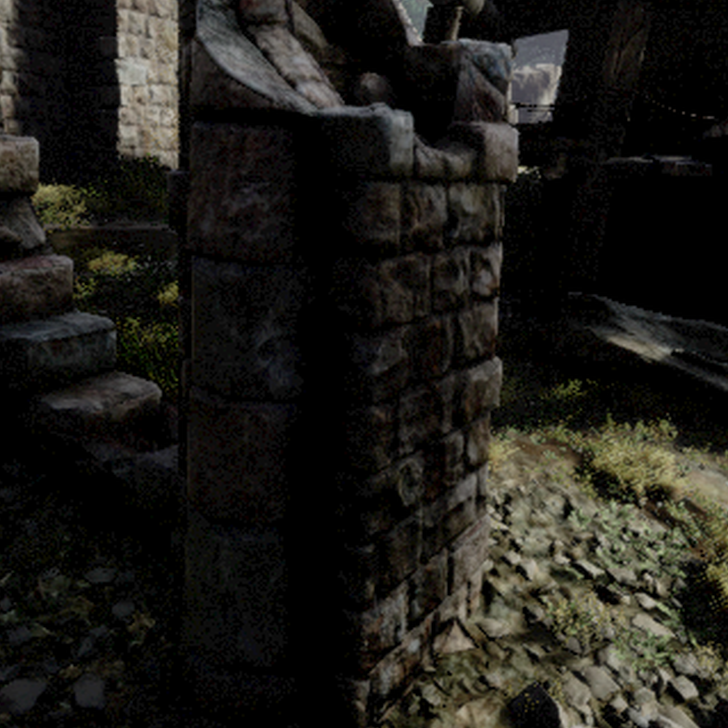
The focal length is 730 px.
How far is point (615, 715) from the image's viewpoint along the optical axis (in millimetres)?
4059

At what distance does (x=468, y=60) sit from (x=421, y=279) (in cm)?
132

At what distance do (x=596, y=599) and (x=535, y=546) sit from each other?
554mm

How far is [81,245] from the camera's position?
10.4m

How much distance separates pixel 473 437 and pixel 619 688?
5.14 feet

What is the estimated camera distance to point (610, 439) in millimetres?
6811

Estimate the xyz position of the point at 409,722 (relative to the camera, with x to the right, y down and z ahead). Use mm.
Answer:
(235, 1768, 3947)

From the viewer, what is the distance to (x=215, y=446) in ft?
11.2

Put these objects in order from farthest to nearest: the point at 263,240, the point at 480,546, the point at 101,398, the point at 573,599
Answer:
the point at 101,398 > the point at 573,599 > the point at 480,546 > the point at 263,240

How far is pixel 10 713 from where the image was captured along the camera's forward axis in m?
3.75

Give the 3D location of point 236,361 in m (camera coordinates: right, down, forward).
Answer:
(-0.57, -0.03, 3.30)

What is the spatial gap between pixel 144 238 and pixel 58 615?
7646 mm

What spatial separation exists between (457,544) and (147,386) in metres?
2.70

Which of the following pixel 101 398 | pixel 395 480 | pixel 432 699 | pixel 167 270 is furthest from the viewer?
pixel 167 270

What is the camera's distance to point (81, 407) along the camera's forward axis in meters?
5.20

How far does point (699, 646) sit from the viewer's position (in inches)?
179

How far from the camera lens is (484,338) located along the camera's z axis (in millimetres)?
4137

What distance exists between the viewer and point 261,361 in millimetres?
3295

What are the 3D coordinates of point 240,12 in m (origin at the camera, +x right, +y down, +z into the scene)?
(-0.58, -1.66, 3.26)

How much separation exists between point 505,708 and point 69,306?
4.39 metres

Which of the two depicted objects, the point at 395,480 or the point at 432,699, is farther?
the point at 432,699

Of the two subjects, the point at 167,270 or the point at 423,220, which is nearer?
the point at 423,220

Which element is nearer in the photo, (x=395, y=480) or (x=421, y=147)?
(x=421, y=147)
